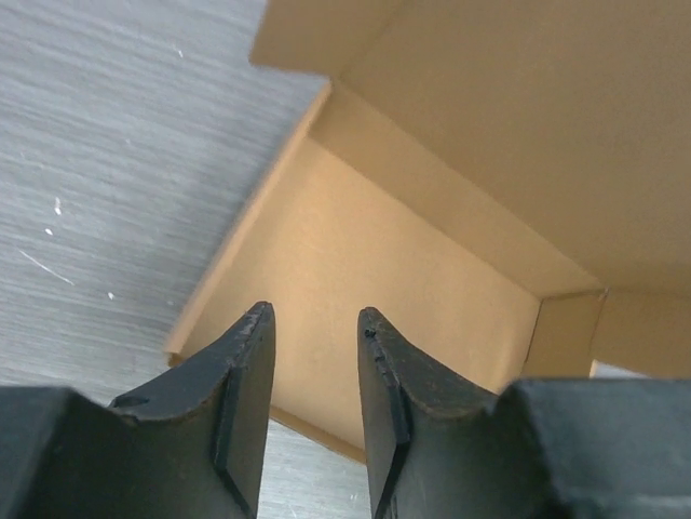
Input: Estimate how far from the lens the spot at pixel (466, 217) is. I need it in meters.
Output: Around 0.343 m
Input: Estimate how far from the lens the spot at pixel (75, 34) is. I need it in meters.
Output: Around 0.318 m
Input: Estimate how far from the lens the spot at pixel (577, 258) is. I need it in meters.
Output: Around 0.321 m
